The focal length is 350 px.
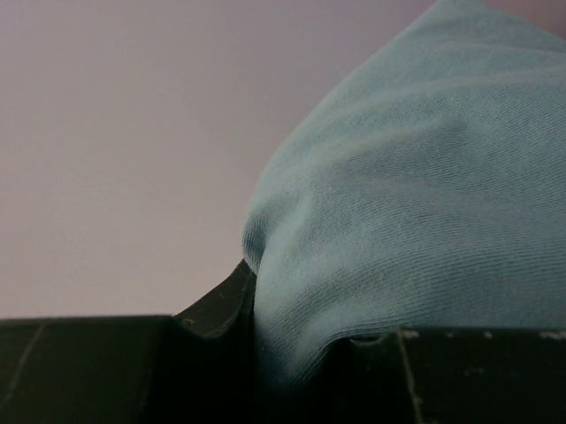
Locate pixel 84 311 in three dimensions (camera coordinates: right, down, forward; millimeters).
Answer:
(-229, 105, 384)

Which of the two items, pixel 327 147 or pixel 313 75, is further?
pixel 313 75

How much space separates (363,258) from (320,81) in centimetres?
20.7

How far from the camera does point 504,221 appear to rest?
2.98 inches

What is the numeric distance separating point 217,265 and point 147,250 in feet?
0.23

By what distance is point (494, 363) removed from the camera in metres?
0.03

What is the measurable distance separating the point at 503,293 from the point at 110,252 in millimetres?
346

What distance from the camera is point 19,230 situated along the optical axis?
0.32 meters

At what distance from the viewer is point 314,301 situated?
70 mm

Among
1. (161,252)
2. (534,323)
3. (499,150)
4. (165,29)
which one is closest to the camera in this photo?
(534,323)

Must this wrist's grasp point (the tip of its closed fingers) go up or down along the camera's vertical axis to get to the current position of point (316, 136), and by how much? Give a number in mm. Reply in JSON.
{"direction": "up", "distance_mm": 43}

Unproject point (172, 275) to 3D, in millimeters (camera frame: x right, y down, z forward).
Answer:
(-121, 59, 356)

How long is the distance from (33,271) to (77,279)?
4.2 centimetres

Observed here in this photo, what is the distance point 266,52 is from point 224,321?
0.21 meters

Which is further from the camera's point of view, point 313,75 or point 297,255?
point 313,75

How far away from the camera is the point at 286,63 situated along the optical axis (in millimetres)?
241

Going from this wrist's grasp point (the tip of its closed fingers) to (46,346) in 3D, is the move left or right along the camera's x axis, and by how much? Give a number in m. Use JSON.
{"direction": "left", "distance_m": 0.022}

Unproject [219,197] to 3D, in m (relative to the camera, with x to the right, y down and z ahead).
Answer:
(-0.061, -0.018, 0.303)

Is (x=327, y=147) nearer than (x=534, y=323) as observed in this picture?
No

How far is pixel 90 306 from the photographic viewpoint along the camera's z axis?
0.38 metres

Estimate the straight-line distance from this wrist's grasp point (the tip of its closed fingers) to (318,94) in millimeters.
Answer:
152

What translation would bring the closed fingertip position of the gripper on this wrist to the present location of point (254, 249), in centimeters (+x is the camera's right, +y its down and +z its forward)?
(-0.9, -0.9, -5.0)

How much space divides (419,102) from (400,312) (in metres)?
0.07

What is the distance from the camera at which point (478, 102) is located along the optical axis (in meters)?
0.10

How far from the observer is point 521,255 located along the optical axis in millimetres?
70

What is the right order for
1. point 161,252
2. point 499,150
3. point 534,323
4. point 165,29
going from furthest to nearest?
point 161,252
point 165,29
point 499,150
point 534,323

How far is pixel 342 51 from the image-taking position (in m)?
0.24
